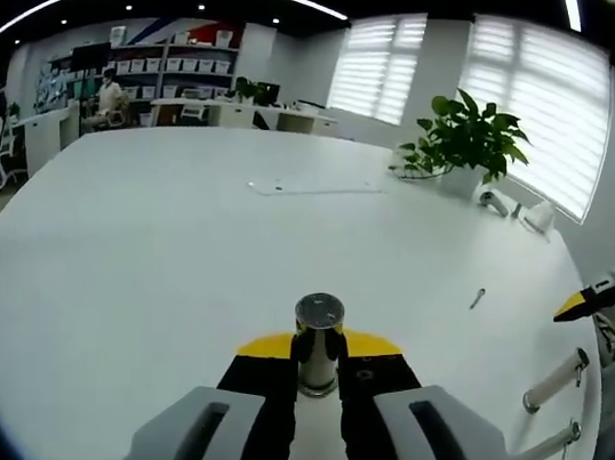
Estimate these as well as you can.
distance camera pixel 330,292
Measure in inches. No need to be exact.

Roughly 8 inches

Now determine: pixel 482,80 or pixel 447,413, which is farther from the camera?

Pixel 482,80

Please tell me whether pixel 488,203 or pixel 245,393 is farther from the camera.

Pixel 488,203

